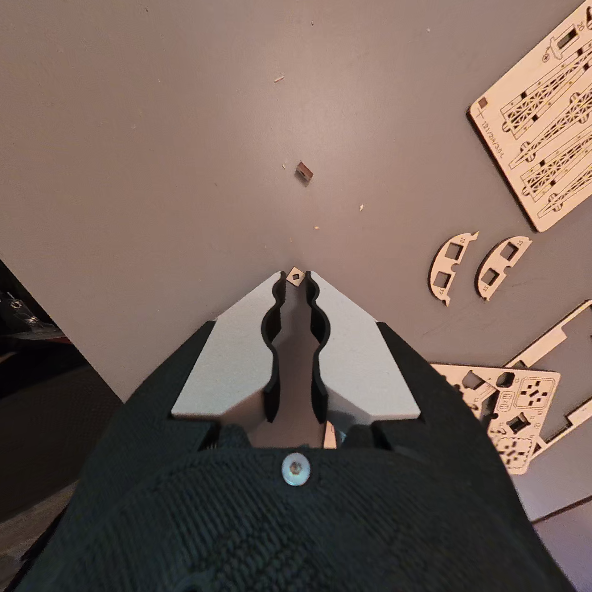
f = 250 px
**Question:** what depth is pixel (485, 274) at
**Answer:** Pixel (485, 274) sits about 0.164 m away.

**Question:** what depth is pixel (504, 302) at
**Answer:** Pixel (504, 302) sits about 0.170 m away.

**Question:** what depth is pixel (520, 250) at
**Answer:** Pixel (520, 250) sits about 0.159 m away.

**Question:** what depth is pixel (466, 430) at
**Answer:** Pixel (466, 430) sits about 0.060 m away.

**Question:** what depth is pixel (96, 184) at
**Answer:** Pixel (96, 184) sits about 0.136 m away.

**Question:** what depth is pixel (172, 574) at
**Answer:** Pixel (172, 574) sits about 0.038 m away.

